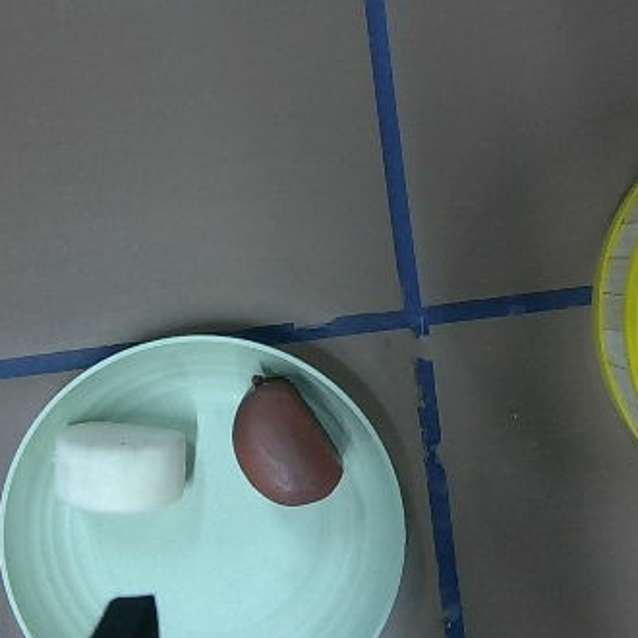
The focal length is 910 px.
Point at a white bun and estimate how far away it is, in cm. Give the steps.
Location: (122, 466)
Opposite edges: (55, 465), (186, 472)
Span in pixels = sqrt((186 - 55)^2 + (472 - 465)^2) = 131 px
Actual span ≈ 6.5 cm
Distance = focal length * actual span / span in pixels = 910 * 6.5 / 131 = 45.2 cm
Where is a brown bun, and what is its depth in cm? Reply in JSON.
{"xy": [285, 441], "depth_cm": 43.7}
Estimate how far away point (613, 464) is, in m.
0.48
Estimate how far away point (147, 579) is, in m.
0.48
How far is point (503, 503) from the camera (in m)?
0.49
